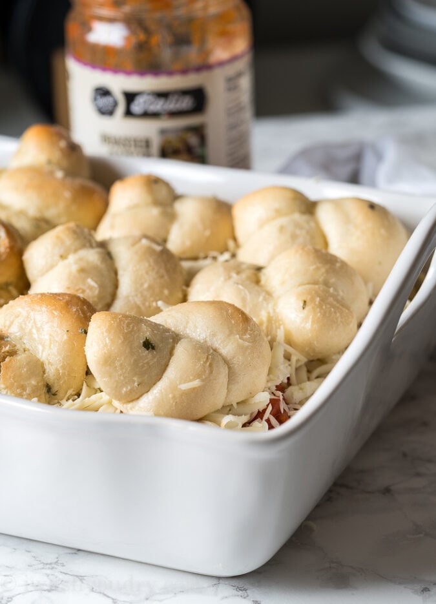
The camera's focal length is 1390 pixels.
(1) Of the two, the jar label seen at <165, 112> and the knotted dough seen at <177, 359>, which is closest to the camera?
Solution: the knotted dough
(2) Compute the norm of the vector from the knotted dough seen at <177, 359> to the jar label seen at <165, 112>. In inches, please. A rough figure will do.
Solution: 10 inches
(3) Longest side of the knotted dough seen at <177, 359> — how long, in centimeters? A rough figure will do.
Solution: 6 centimeters
